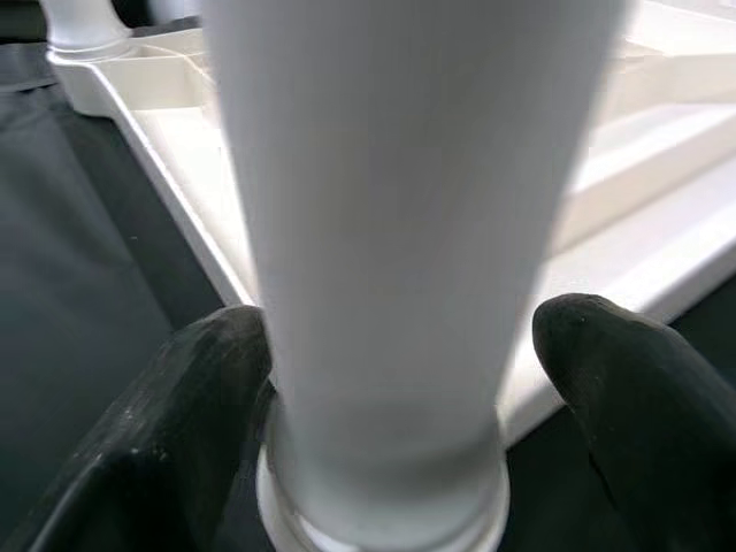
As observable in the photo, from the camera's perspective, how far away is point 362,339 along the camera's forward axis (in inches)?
2.21

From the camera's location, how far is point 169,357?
66mm

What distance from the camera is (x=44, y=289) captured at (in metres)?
0.179

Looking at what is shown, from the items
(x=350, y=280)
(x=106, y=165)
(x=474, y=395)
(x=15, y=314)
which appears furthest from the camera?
(x=106, y=165)

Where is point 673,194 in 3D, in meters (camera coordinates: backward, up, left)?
(-0.213, 0.035, -0.140)

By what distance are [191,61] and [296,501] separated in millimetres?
282

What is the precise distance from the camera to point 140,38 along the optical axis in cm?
29.4

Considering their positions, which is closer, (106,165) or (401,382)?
(401,382)

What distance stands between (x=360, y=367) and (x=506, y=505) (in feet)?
0.180

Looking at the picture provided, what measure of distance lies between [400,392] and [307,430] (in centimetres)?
2.2

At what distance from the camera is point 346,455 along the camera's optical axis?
0.077m

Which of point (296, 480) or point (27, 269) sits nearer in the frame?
point (296, 480)

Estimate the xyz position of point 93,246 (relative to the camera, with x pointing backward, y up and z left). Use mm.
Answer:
(-202, 11, 119)

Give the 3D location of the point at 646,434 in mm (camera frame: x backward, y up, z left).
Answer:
(-64, -23, -39)

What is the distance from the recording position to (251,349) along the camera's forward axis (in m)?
0.081

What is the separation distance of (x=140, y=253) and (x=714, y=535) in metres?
0.201

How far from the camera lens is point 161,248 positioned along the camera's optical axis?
7.80 inches

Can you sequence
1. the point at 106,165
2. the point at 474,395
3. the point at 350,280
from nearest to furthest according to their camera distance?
the point at 350,280 → the point at 474,395 → the point at 106,165

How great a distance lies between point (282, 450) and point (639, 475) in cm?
6.2

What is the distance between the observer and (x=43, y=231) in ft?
0.692

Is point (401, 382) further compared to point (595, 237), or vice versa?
point (595, 237)

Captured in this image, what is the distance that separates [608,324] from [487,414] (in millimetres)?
27

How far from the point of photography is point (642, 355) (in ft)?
0.223
